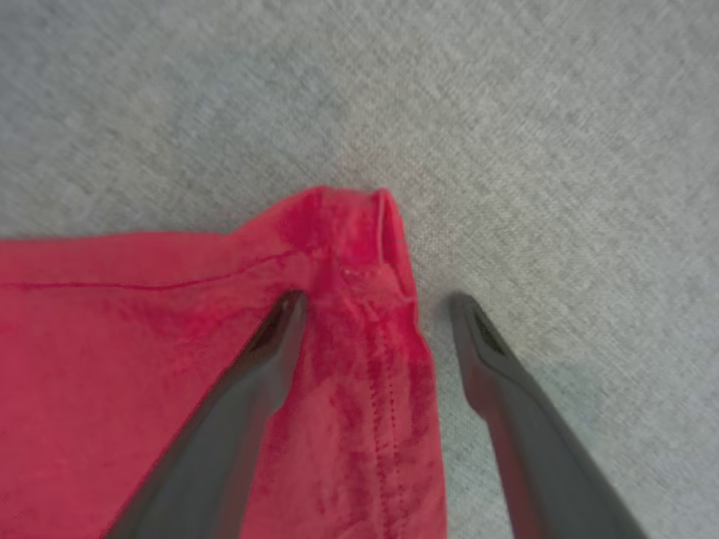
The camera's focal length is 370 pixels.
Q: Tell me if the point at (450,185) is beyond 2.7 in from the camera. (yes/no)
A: yes
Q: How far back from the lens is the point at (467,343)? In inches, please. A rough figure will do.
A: roughly 3 in
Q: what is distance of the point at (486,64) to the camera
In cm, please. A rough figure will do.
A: roughly 8 cm
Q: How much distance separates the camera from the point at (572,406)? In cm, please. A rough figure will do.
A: roughly 11 cm
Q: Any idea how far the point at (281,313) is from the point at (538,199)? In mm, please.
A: roughly 70 mm
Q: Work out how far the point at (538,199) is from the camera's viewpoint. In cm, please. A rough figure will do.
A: roughly 9 cm
